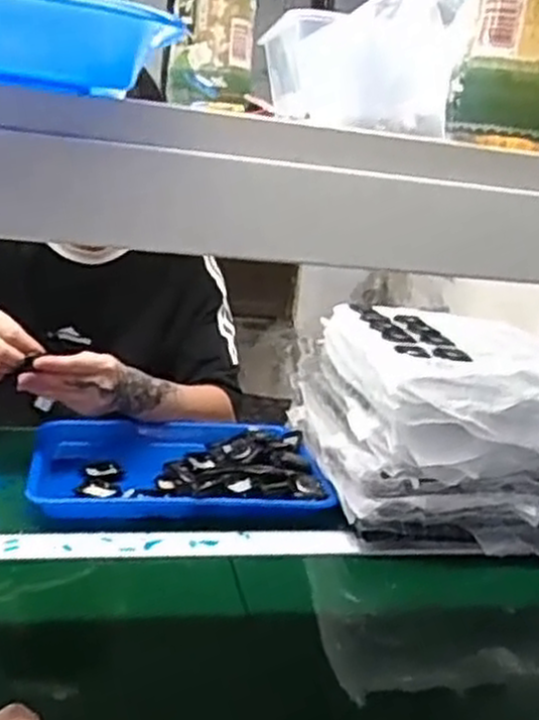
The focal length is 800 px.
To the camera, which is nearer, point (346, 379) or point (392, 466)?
point (392, 466)

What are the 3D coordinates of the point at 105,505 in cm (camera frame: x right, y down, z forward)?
(-16.5, 14.6, 82.8)

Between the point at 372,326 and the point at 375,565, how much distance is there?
0.27 meters

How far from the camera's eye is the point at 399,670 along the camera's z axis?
0.90 m

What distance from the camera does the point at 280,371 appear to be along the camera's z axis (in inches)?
113.92

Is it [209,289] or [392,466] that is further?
[209,289]

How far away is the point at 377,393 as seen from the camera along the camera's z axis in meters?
0.83

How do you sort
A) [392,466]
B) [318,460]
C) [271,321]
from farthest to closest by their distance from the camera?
[271,321] > [318,460] > [392,466]

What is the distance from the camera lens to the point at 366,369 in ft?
2.83

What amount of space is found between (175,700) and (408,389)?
1.491ft

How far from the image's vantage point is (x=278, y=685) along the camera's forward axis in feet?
3.10

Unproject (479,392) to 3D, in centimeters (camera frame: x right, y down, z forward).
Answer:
(21.3, 3.3, 81.4)

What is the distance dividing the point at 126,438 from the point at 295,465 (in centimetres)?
24.2

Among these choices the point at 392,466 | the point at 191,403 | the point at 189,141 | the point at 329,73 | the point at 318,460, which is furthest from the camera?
the point at 191,403

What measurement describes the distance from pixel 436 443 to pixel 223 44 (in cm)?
43.8

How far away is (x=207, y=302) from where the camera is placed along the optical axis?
3.816ft

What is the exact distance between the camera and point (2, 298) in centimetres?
110.5

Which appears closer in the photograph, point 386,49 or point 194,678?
point 386,49

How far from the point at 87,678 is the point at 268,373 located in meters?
2.02

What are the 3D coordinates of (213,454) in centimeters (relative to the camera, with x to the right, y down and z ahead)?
(-6.6, 10.9, 95.5)

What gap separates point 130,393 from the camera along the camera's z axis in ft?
3.15

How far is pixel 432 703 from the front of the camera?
66.04 inches

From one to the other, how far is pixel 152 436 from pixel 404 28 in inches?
24.78
